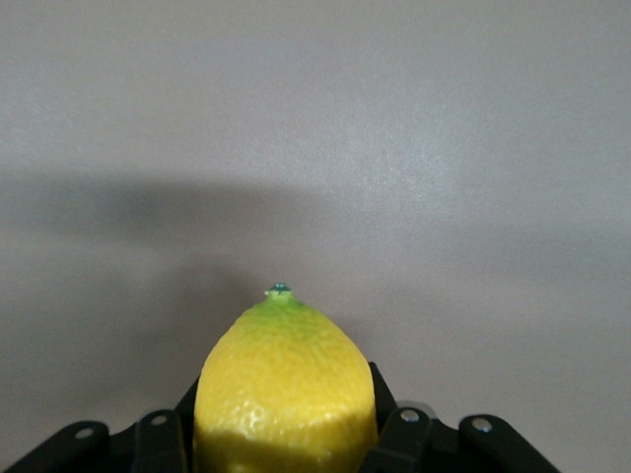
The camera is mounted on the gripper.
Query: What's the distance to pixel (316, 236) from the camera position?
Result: 207 millimetres.
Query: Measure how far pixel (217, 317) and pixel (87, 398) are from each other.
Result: 87 millimetres.
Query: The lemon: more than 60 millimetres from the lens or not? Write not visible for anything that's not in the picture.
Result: Yes.
